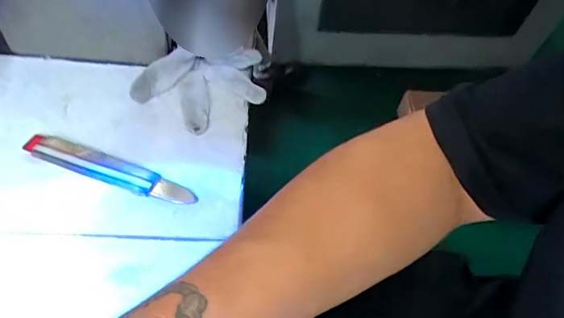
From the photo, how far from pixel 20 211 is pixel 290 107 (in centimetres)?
87.2

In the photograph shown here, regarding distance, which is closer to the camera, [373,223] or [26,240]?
[373,223]

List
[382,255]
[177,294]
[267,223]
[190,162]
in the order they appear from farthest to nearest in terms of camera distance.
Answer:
[190,162] > [382,255] > [267,223] > [177,294]

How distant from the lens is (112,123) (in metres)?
0.46

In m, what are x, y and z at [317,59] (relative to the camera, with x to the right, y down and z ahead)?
(0.104, -0.289, 1.345)

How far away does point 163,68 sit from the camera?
18.62 inches

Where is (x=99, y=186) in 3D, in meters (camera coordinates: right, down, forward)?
(-0.166, 0.025, 0.421)

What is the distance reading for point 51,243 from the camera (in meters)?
0.40

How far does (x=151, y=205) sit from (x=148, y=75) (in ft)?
0.44

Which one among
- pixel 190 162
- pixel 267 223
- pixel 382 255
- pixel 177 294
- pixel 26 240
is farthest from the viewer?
pixel 190 162

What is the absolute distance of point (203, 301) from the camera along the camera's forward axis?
219 millimetres

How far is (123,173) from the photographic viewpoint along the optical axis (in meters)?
0.42

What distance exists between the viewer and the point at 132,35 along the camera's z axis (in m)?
0.47

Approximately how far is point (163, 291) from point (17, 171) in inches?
11.18

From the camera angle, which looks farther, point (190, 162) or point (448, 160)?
point (190, 162)

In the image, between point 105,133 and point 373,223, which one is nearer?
point 373,223

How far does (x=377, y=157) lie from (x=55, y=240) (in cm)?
28.6

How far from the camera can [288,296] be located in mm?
252

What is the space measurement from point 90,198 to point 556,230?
37.0cm

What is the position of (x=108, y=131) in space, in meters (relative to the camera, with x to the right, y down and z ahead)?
(-0.170, -0.026, 0.454)

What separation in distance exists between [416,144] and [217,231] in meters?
0.20

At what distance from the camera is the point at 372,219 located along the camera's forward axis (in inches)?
11.09

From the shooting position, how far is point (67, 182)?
0.42 metres
